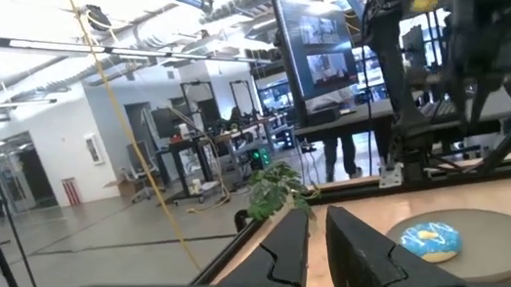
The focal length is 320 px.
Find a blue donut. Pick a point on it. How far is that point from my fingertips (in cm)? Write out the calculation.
Where the fingertips would meet: pixel (313, 214), depth ≈ 11.0 cm
Blue donut: pixel (430, 241), depth ≈ 44.9 cm
Forward = object depth - fingertip depth = 44.9 - 11.0 = 33.9 cm
Right of the fingertips ≈ 19.9 cm
Down from the fingertips ≈ 9.9 cm
Straight-line distance = √(forward² + right² + down²) = √(33.9² + 19.9² + 9.9²) = 40.5 cm
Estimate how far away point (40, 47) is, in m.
4.178
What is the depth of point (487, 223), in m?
0.488
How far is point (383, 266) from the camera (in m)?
0.065
